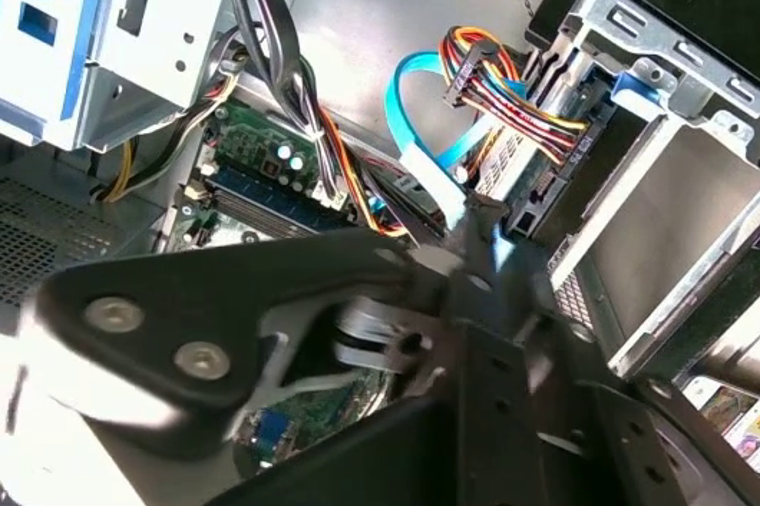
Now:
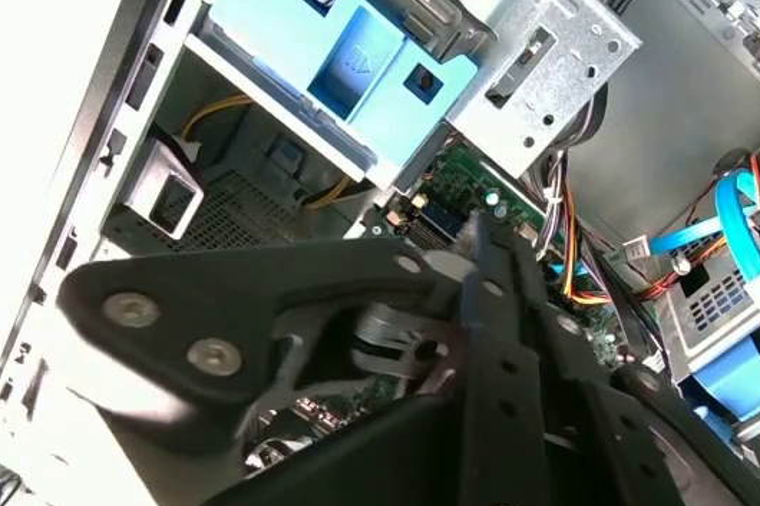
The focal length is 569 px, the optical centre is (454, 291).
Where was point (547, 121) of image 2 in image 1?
[187, 39]
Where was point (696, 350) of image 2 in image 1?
hidden
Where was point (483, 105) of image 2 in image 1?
[121, 36]
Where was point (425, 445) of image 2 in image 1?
on the gripper
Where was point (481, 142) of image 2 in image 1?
[138, 77]
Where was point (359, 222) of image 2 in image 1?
[171, 207]
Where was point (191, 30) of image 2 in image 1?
out of view
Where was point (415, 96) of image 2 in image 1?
[37, 40]
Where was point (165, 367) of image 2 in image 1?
on the gripper
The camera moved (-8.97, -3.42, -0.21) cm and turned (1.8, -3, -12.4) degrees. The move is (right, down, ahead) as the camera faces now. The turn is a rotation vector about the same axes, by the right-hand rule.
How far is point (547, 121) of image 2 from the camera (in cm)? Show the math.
Same point in image 1: (187, 39)
Lens distortion: small
Corrected for the turn = (187, 39) rotated by (-1.8, 3, 12.4) degrees = (282, 19)
Parallax in x = 282 - 547 = -265 px
Pixels from centre = 282 - 454 = -172 px
Depth = (focal length * move right - pixels from centre * move ahead) / parallax = (569 * (-8.97) - (-172) * (-0.21)) / (-265) = (-5103.93 - 36.12) / (-265) = -5140.05 / (-265) = 19.4 cm
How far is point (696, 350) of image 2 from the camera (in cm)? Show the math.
Same point in image 1: hidden, so can't triangulate
Depth ≈ 25.4 cm
